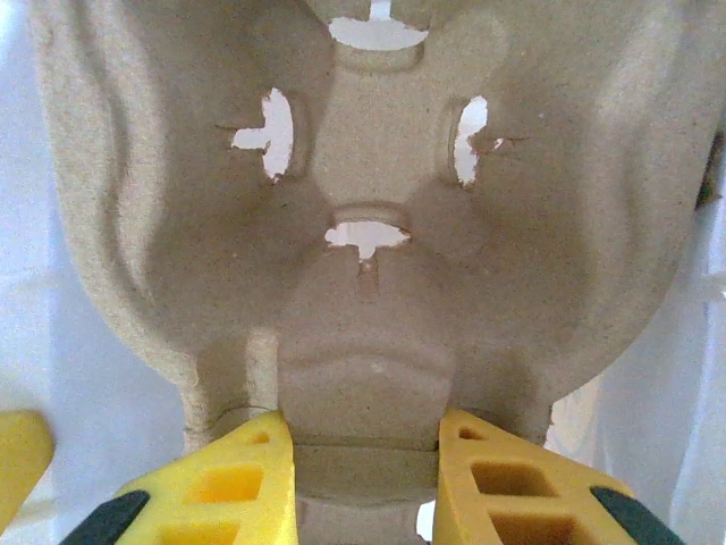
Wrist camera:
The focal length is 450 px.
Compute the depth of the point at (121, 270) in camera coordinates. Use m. Somewhere near 0.08 metres.
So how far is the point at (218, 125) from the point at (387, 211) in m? About 0.04 metres, straight-line.
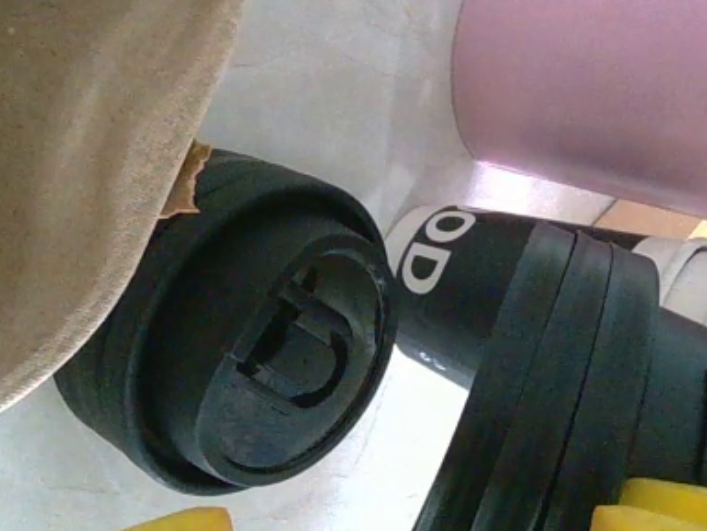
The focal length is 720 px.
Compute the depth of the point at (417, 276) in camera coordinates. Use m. Somewhere near 0.28 metres.
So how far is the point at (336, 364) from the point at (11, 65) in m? About 0.12 metres, straight-line.
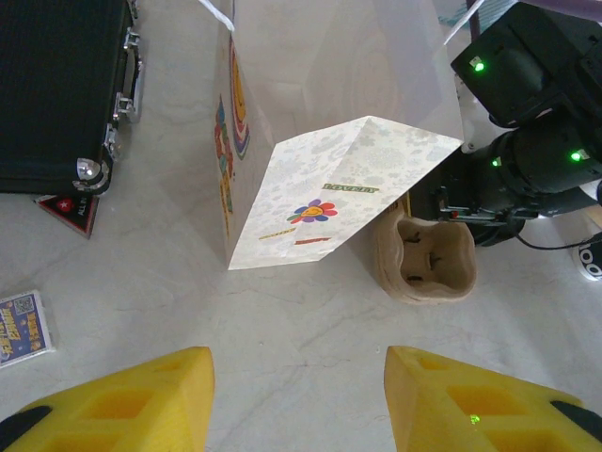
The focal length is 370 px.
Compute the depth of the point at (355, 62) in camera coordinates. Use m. Somewhere near 0.33 metres.
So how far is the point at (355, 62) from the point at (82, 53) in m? About 0.28 metres, straight-line.
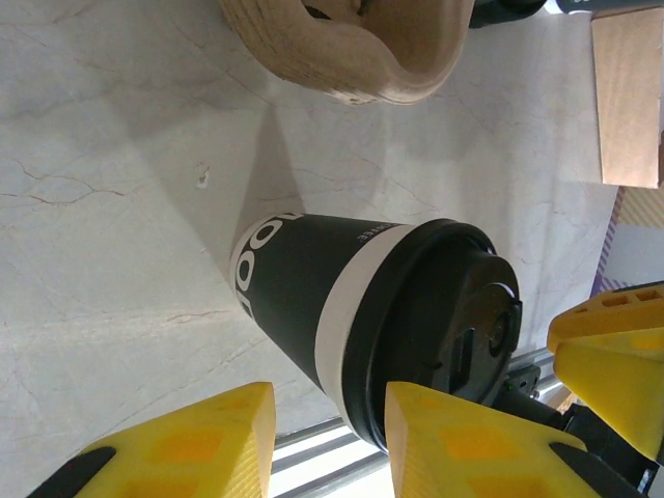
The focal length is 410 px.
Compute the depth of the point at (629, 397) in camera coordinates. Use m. Somewhere near 0.13 metres.
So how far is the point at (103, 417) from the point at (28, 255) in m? About 0.09 metres, straight-line.
